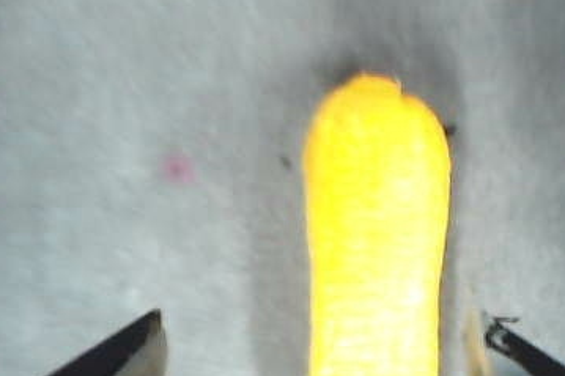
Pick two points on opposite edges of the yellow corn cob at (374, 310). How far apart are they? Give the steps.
Real size ~ 3.5 cm
Opposite edges: (310, 310), (436, 310)
Size in the image = 436 - 310 = 126 px
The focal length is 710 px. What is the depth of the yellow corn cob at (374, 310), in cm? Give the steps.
Distance = focal length * real size / size in the image = 710 * 3.5 / 126 = 19.7 cm
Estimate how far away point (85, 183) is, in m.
0.237
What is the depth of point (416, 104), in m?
0.192
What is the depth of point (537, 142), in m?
0.219
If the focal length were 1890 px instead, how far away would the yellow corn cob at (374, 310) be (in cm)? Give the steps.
Distance = focal length * real size / size in the image = 1890 * 3.5 / 126 = 52.5 cm
